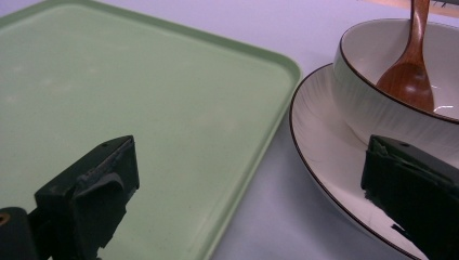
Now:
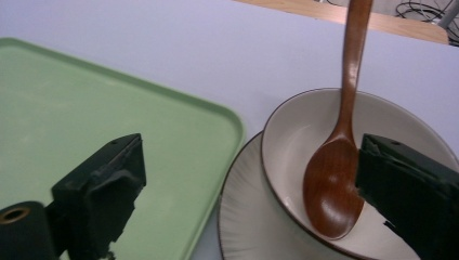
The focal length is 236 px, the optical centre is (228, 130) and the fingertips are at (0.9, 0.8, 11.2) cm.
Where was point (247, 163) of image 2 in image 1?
[310, 91]
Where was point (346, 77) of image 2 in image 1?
[416, 8]
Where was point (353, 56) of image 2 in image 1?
out of view
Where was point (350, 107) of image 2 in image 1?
[420, 34]
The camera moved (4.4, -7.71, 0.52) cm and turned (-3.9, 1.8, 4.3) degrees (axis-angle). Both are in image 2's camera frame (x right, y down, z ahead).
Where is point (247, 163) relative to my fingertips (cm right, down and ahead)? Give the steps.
Match in image 1: (310, 91)
Lens distortion: small
With the camera's turn undone = (310, 91) rotated by (3.9, -1.8, -4.3) degrees = (299, 69)
Shift in y = 69 - 163 = -94 px
Pixels from centre = 69 - 130 = -61 px
Depth = (focal length × move down - pixels from centre × move ahead) / shift = (236 × (-7.71) - (-61) × 0.52) / (-94) = (-1819.56 - (-31.72)) / (-94) = -1787.84 / (-94) = 19.0 cm
Right of the camera = (x - centre x) × depth / focal length = (247 - 228) × 19.0 / 236 = 1.5 cm
Down from the camera = (y - centre y) × depth / focal length = (163 - 130) × 19.0 / 236 = 2.7 cm
Offset = (right, down, depth) - fingertips = (1.5, 2.7, 19.0) - (0.9, 0.8, 11.2) = (0.6, 1.9, 7.8) cm
Would the fingertips close on that exact spot? no
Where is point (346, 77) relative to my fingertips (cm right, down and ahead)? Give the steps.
Match in image 1: (416, 8)
Lens distortion: small
With the camera's turn undone = (416, 8) rotated by (3.9, -1.8, -4.3) degrees = (401, -24)
Shift in y = -24 - 77 = -101 px
Pixels from centre = -24 - 130 = -154 px
Depth = (focal length × move down - pixels from centre × move ahead) / shift = (236 × (-7.71) - (-154) × 0.52) / (-101) = (-1819.56 - (-80.08)) / (-101) = -1739.48 / (-101) = 17.2 cm
Right of the camera = (x - centre x) × depth / focal length = (346 - 228) × 17.2 / 236 = 8.6 cm
Down from the camera = (y - centre y) × depth / focal length = (77 - 130) × 17.2 / 236 = -3.9 cm
Offset = (right, down, depth) - fingertips = (8.6, -3.9, 17.2) - (0.9, 0.8, 11.2) = (7.7, -4.7, 6.0) cm
Would the fingertips close on that exact spot? no
